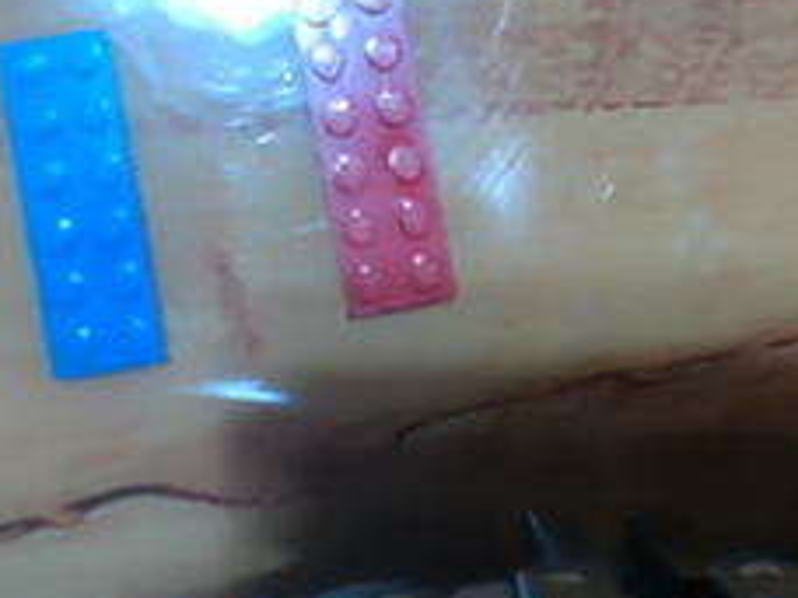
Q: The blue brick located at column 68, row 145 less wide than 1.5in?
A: yes
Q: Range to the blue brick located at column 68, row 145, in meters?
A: 0.223m
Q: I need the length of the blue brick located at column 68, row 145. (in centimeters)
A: 4.8cm
